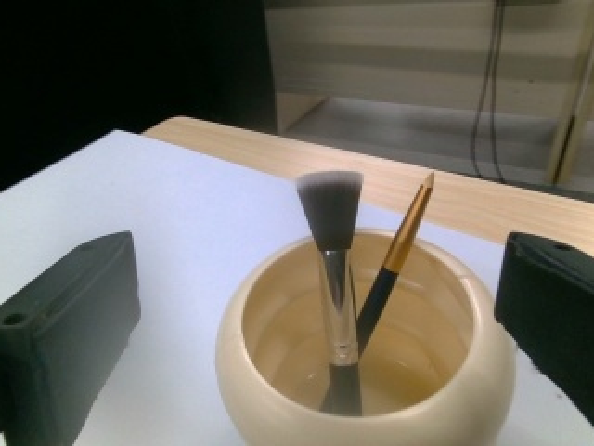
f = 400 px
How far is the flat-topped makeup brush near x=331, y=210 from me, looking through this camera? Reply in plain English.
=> The photo places the flat-topped makeup brush near x=331, y=210 at a depth of 15.4 cm.
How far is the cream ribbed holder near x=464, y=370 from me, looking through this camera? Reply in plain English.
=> The photo places the cream ribbed holder near x=464, y=370 at a depth of 11.8 cm.
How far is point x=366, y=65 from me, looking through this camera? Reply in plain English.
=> The photo places point x=366, y=65 at a depth of 151.5 cm.
